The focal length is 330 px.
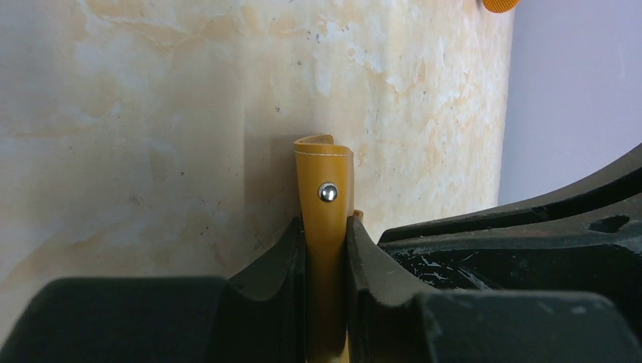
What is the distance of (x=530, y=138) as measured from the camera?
2.060 ft

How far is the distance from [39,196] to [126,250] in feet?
0.09

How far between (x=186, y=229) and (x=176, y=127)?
35mm

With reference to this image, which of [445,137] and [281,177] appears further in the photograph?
[445,137]

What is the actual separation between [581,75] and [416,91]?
511 millimetres

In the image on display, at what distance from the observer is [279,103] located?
14.4 centimetres

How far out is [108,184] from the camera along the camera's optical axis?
93 millimetres

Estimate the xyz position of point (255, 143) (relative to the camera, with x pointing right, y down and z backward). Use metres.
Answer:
(-0.029, -0.016, -0.135)

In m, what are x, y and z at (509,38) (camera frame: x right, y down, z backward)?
(0.318, -0.249, -0.564)

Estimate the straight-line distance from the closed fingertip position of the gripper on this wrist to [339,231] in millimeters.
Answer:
38

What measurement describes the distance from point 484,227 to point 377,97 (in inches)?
4.53

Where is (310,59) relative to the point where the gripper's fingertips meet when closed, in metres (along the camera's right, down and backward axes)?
(-0.008, -0.078, -0.008)

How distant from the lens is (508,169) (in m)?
0.65

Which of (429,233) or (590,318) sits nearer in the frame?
(590,318)

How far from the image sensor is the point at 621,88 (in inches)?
21.53

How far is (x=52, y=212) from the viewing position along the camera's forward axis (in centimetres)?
8.3

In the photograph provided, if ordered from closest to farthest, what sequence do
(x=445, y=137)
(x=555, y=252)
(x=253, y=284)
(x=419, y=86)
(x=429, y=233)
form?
(x=253, y=284)
(x=555, y=252)
(x=429, y=233)
(x=419, y=86)
(x=445, y=137)

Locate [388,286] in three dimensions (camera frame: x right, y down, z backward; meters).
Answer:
(0.014, 0.024, -0.073)

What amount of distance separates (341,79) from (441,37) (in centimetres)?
17.2

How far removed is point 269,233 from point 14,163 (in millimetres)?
89

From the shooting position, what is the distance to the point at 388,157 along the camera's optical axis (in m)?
0.23

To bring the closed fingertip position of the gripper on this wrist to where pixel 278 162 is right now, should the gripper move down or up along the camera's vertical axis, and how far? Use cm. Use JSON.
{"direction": "up", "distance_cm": 2.8}

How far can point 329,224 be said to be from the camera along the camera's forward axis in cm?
11.0

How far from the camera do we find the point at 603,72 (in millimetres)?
559

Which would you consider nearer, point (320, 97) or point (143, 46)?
point (143, 46)

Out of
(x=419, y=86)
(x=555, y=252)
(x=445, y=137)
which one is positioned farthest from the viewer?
(x=445, y=137)

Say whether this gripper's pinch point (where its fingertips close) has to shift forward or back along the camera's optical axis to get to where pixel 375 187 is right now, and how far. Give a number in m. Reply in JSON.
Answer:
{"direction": "forward", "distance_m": 0.073}
